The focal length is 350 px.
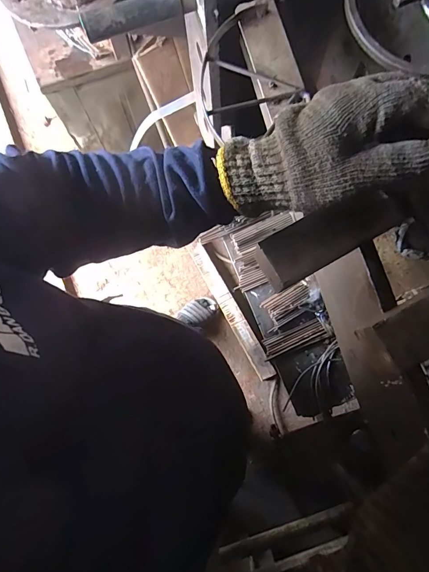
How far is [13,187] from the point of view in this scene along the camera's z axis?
0.869 feet

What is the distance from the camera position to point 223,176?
0.930 ft

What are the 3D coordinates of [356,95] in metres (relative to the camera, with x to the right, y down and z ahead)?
(0.099, -0.132, 0.246)

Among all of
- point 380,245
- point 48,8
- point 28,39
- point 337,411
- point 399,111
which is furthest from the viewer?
point 380,245

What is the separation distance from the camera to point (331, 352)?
890 mm

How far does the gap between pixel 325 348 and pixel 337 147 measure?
734 mm

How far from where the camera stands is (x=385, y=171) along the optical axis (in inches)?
9.82

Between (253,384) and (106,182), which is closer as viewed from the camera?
(106,182)

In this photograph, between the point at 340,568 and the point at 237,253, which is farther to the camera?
the point at 237,253

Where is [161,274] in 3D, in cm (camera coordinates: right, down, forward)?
(-20.6, -4.3, 139.4)

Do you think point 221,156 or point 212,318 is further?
point 212,318

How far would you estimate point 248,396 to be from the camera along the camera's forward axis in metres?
1.287

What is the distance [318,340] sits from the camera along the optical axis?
0.910 meters

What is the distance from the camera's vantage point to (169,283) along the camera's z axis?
1388 mm

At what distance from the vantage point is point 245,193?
28.6 centimetres

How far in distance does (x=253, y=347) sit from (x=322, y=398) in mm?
399

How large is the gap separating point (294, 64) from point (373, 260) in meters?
0.247

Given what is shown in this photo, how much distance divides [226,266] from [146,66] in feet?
2.304

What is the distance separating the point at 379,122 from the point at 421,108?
28mm

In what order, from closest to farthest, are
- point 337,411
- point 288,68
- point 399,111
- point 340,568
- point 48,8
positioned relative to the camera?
1. point 399,111
2. point 340,568
3. point 288,68
4. point 48,8
5. point 337,411

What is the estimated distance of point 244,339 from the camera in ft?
4.173

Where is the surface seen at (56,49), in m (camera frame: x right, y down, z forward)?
(-0.429, -0.644, 0.983)

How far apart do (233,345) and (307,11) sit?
1.015 meters
